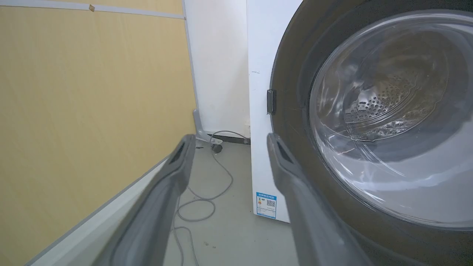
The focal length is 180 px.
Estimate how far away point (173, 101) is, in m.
1.00
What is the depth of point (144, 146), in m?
0.86
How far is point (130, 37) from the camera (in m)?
0.72
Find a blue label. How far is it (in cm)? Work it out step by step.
Pixel: (265, 204)
Endpoints: (256, 204), (276, 205)
Span in pixels = √((276 - 256)² + (205 - 204)²) = 20 px
True span ≈ 7.1 cm
Distance = focal length · true span / span in pixels = 180 · 7.1 / 20 = 63.9 cm
